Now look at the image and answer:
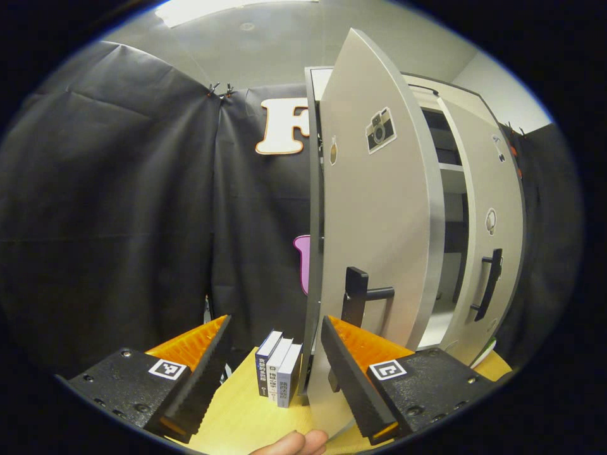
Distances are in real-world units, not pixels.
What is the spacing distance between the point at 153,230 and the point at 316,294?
44.8cm

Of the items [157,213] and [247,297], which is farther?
[247,297]

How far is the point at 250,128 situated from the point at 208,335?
832 mm

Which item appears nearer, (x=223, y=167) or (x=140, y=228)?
(x=140, y=228)

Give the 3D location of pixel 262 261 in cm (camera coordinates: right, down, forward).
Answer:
(-15.3, 14.4, 73.4)

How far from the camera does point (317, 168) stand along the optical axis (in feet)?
1.14

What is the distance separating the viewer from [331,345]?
11.1 cm

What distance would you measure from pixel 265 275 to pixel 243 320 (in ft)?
0.82

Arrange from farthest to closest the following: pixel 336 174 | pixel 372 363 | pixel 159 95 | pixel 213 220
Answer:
pixel 213 220, pixel 159 95, pixel 336 174, pixel 372 363

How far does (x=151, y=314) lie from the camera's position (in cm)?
38.4

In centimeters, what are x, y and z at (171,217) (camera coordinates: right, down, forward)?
(-38.1, -3.7, 49.7)

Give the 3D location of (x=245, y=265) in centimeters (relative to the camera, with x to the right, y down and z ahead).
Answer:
(-22.1, 16.6, 73.4)

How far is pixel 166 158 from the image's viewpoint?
46.4cm

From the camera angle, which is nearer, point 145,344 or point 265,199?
point 145,344

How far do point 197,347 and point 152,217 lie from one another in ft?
1.63

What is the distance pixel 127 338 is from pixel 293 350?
462mm

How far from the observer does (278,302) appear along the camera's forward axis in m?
0.74

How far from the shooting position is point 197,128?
1.928 feet

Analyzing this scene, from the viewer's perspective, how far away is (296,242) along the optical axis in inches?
28.19

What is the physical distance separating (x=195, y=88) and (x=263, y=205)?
62.9cm

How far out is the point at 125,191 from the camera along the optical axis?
339 millimetres

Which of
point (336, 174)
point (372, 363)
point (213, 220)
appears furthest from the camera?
point (213, 220)

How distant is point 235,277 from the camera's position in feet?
2.33
